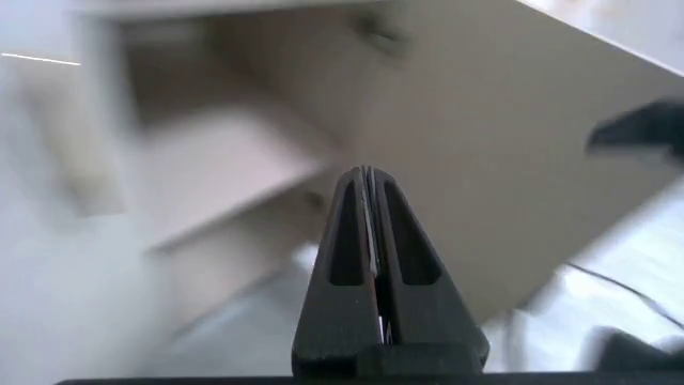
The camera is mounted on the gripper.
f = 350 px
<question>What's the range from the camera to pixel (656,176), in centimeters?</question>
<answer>around 36.2 cm</answer>
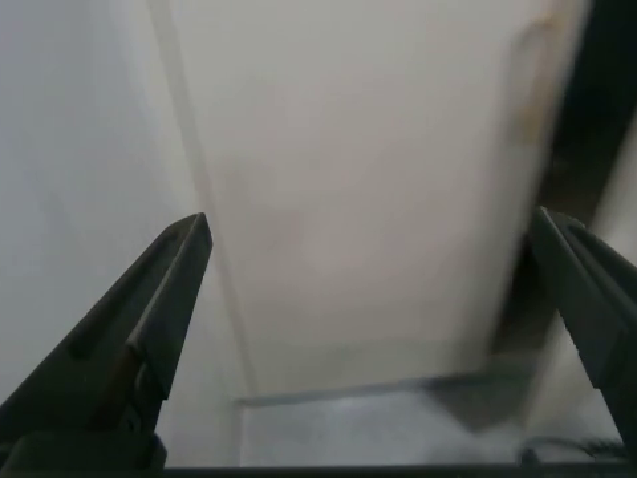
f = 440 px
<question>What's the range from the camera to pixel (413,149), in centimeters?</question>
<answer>around 47.2 cm</answer>
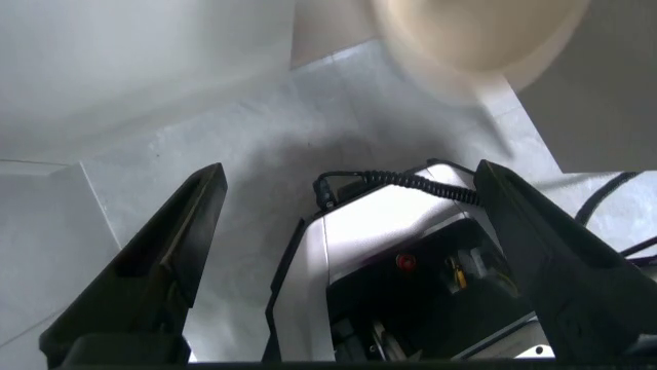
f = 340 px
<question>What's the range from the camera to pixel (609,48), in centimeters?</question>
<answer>around 43.4 cm</answer>
